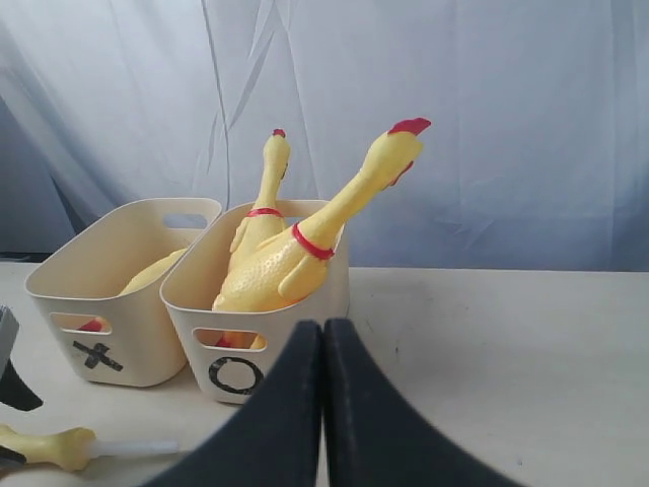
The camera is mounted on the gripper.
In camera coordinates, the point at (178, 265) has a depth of 0.58 m.
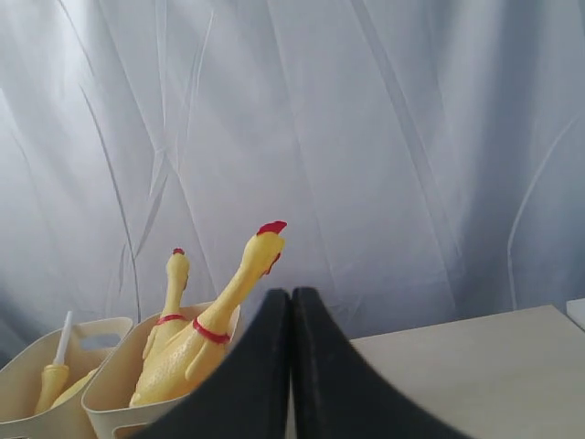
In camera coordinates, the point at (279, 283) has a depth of 0.94 m.
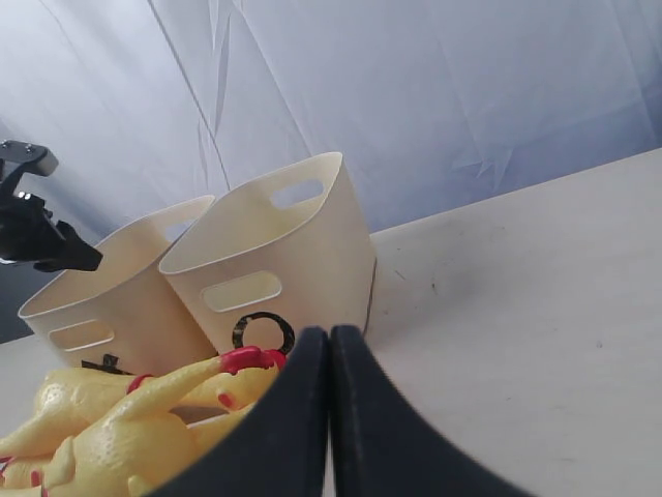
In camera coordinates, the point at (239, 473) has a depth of 0.06 m.
